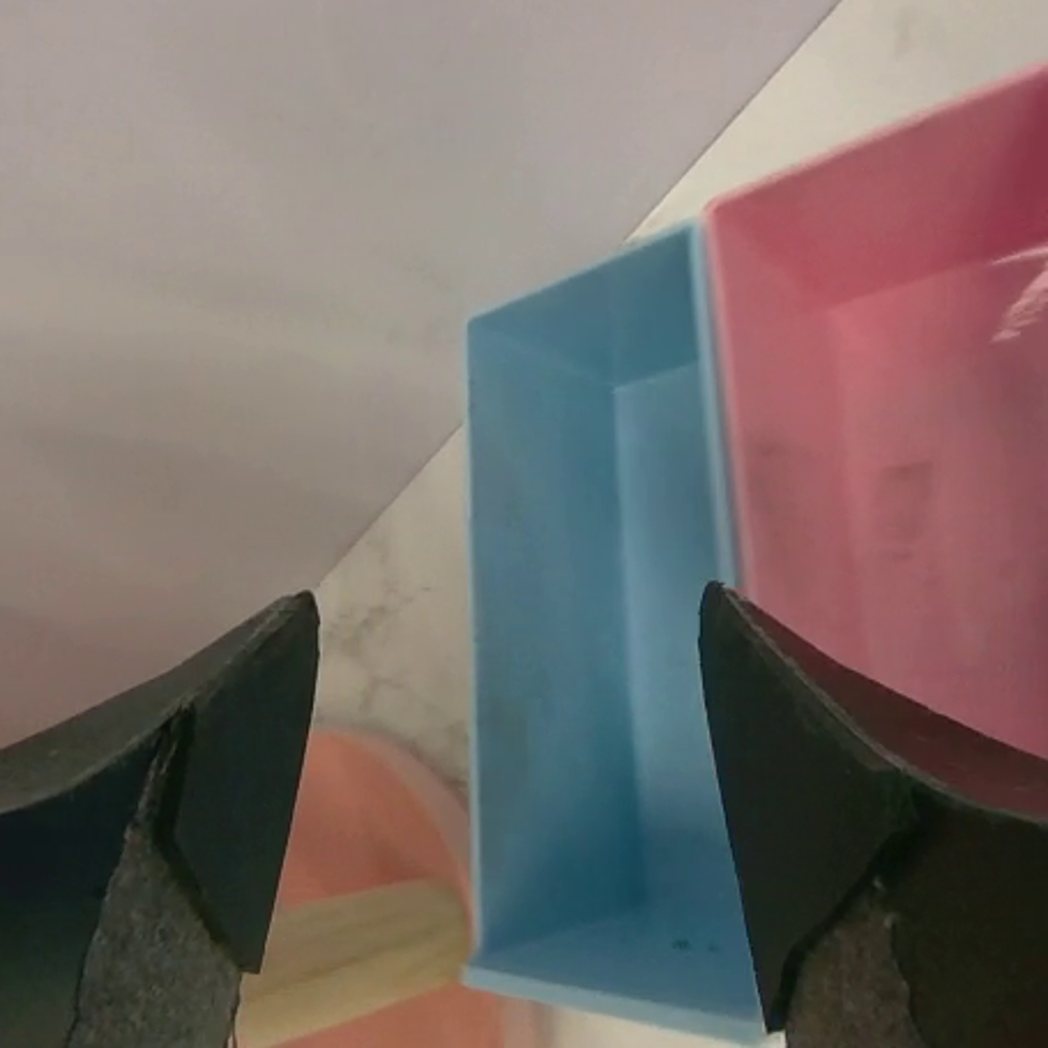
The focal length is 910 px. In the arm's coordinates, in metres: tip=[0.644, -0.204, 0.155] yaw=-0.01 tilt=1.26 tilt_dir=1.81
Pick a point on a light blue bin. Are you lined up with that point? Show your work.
Light blue bin: at (604, 869)
Spot straight below the gripper: (800, 674)
Error right in the picture ≈ -0.052 m
Error up in the picture ≈ -0.051 m
Picture right, in the arm's axes = (cos(yaw), sin(yaw)) = (cos(-0.01), sin(-0.01)) = (1.000, -0.010)
Picture up, in the arm's axes = (-sin(yaw), cos(yaw)) = (0.010, 1.000)
Move = error right · picture right + error up · picture up = -0.052 · (1.000, -0.010) + (-0.051) · (0.010, 1.000) = (-0.053, -0.050) m
New position = tip + move = (0.644, -0.204) + (-0.053, -0.050) = (0.591, -0.254) m
Length of the move = √((-0.053)² + (-0.050)²) = 0.073 m
Lined up (within 0.02 m)? 0.073 ≥ 0.02, so no
